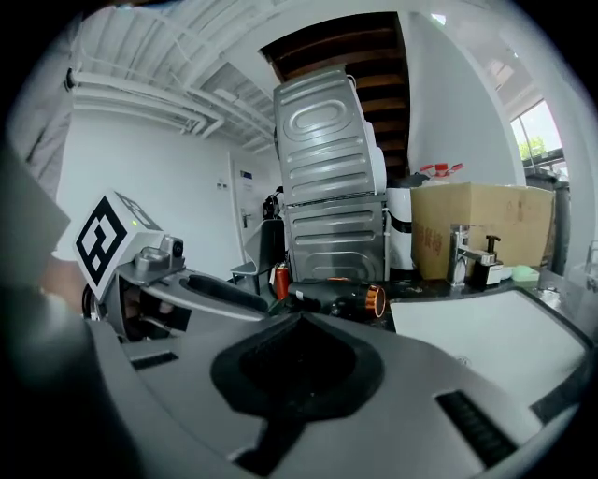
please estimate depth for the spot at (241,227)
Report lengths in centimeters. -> About 219.6 cm
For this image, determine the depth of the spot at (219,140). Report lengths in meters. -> About 1.744 m
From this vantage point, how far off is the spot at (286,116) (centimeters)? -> About 65.9 cm
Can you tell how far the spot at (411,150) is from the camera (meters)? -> About 1.399 m
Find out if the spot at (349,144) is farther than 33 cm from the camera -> Yes
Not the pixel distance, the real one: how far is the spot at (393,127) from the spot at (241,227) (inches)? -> About 101.3 in
